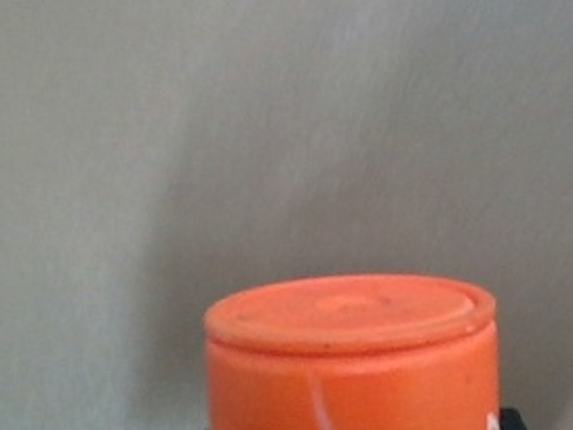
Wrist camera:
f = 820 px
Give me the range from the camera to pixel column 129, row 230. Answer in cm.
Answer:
Approximately 16.7 centimeters.
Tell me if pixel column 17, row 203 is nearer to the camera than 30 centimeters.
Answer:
Yes.
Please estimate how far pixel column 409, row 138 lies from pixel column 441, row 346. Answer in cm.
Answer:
Approximately 5.3 centimeters.
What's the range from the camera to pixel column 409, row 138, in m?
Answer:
Approximately 0.160 meters.
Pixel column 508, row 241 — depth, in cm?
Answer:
Approximately 16.0 centimeters.
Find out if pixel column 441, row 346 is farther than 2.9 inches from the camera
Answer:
Yes.
